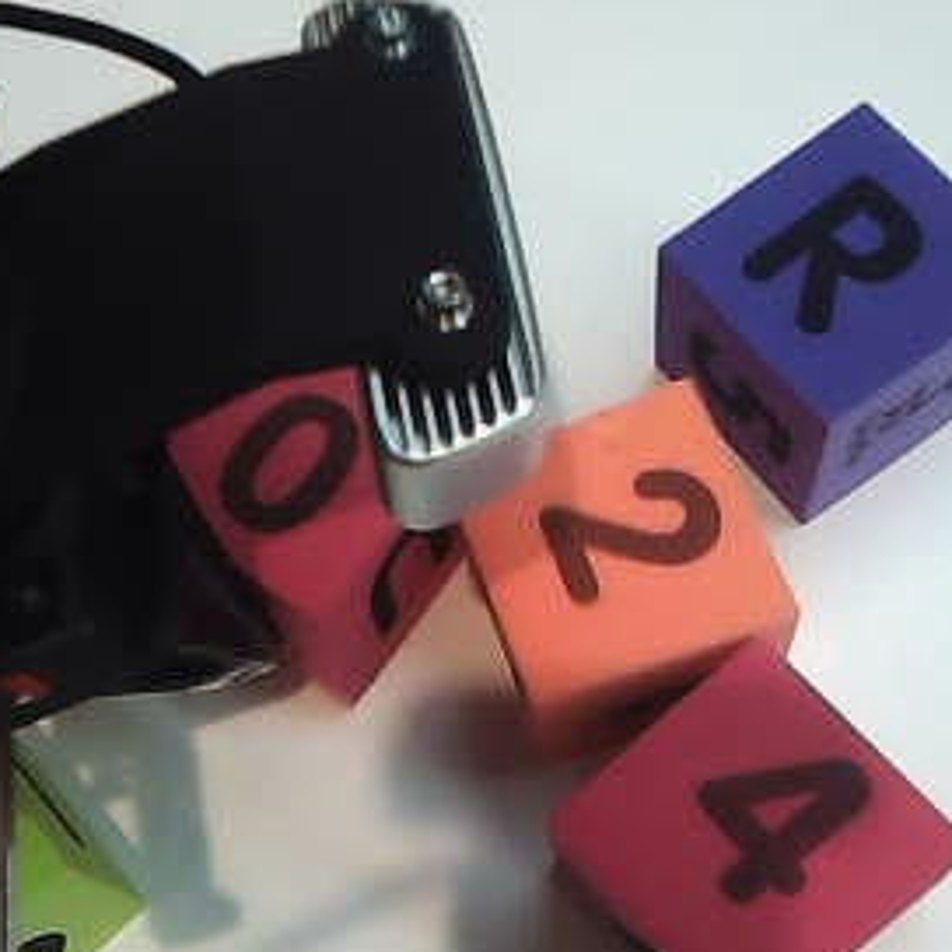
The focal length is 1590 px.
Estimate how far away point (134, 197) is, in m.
0.209
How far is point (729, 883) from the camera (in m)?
0.270
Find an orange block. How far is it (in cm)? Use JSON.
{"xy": [628, 568], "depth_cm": 29.1}
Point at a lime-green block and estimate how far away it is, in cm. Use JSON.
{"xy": [75, 897], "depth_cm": 30.4}
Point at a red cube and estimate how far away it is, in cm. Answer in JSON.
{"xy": [747, 838], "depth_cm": 27.2}
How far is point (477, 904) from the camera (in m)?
0.325
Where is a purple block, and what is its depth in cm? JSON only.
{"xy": [838, 306], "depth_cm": 30.0}
